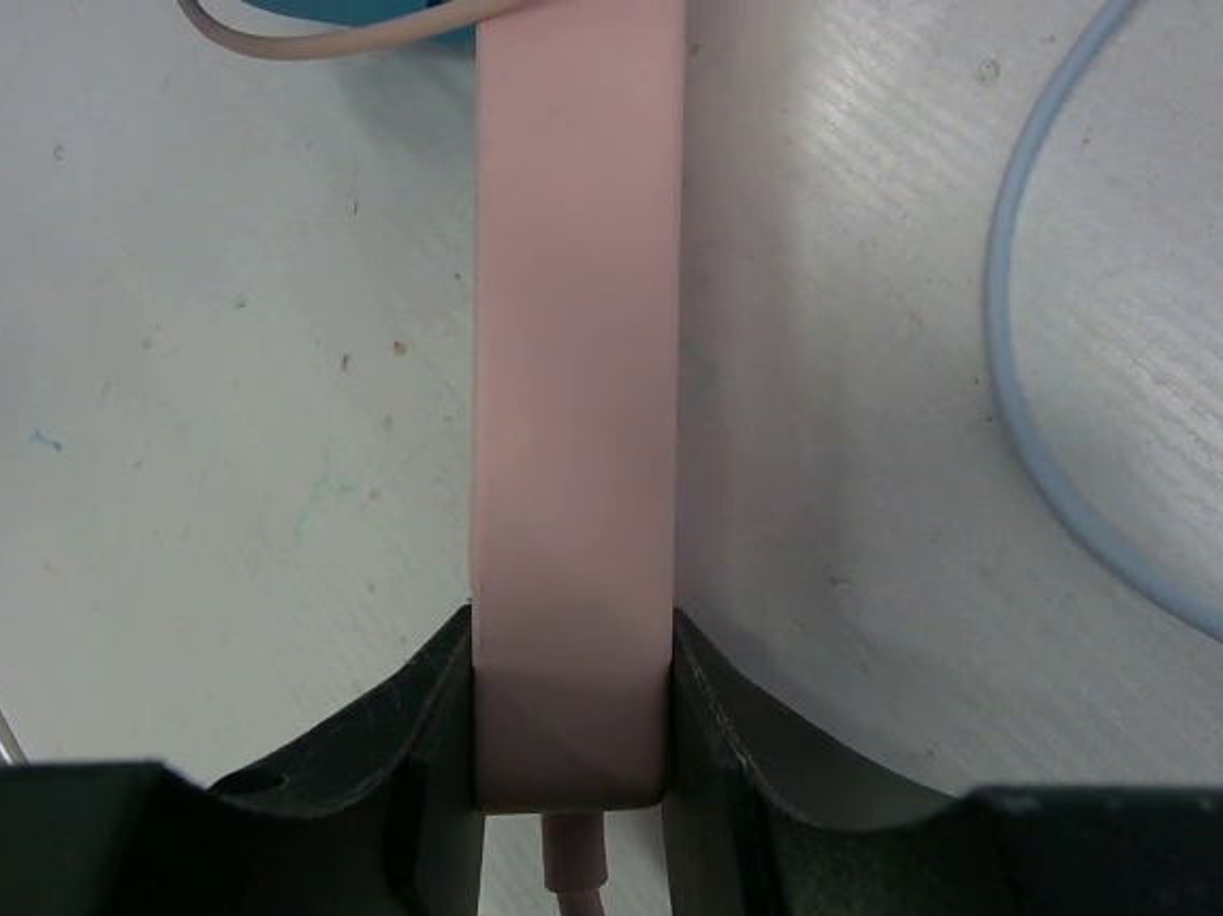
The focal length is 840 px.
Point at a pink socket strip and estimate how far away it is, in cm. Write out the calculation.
Position in the image: (581, 75)
Opposite edges: (476, 405), (674, 407)
Apparent size = sqrt((674 - 476)^2 + (407 - 405)^2) = 198 px
True size: about 2.6 cm
Depth = focal length * true size / apparent size = 840 * 2.6 / 198 = 11.0 cm
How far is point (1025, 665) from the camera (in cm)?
12.5
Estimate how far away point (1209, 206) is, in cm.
11.2
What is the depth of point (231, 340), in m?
0.20
